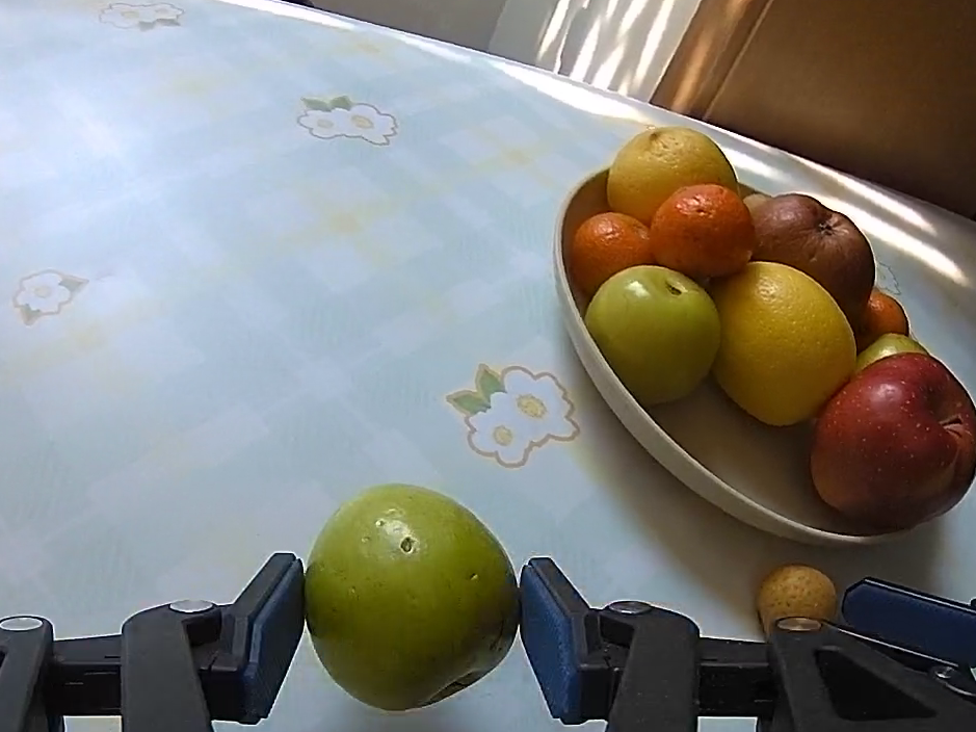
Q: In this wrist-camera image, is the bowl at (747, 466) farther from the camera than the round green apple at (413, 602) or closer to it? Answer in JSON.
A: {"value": "farther"}
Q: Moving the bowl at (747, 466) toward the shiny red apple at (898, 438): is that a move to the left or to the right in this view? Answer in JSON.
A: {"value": "right"}
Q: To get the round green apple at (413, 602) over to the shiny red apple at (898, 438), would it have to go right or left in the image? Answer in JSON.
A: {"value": "right"}
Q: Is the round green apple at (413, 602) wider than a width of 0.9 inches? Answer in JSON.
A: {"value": true}
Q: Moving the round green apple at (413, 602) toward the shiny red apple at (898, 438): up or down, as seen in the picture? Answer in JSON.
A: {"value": "up"}
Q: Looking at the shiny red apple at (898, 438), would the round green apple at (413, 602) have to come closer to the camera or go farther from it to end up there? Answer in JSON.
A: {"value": "farther"}
